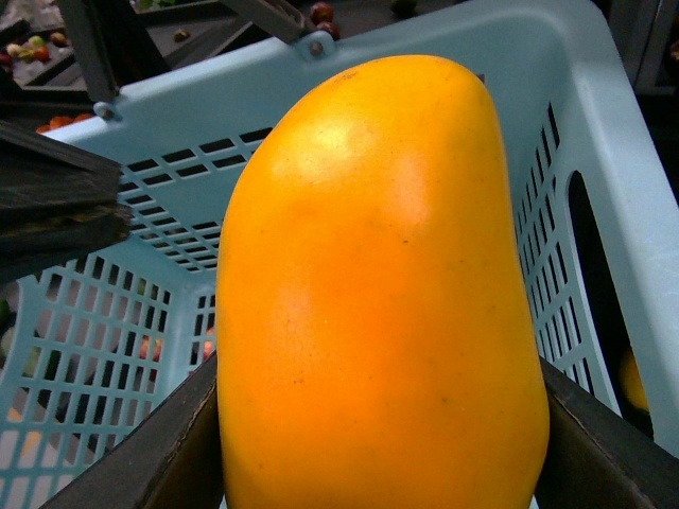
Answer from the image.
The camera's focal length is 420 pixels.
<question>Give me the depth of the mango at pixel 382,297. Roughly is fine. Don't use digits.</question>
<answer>Six centimetres</answer>
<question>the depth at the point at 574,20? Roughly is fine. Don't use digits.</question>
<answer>Eighteen centimetres</answer>
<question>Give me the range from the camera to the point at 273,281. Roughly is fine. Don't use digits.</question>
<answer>Seven centimetres</answer>
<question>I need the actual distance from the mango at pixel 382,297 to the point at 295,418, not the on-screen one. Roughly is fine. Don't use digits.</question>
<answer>Two centimetres</answer>
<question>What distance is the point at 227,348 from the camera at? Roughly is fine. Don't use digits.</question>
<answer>Seven centimetres</answer>
